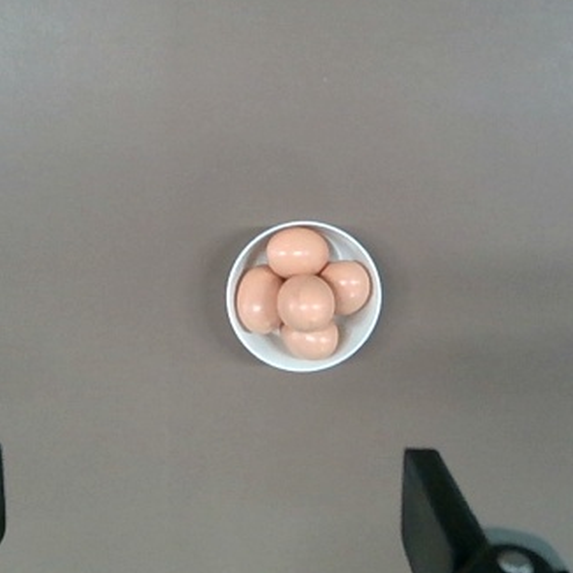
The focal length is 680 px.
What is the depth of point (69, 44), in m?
0.54
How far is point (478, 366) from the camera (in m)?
0.57
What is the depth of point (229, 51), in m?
0.54
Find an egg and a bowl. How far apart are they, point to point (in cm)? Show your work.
Egg: pixel (297, 248), depth ~ 51.4 cm
Bowl: pixel (357, 327), depth ~ 53.1 cm
Gap in the image plane ~ 7.9 cm
Depth gap = 53.1 - 51.4 = 1.7 cm
Straight-line distance = sqrt(gap in the image plane**2 + depth gap**2) = sqrt(7.9**2 + 1.7**2) = 8.1 cm
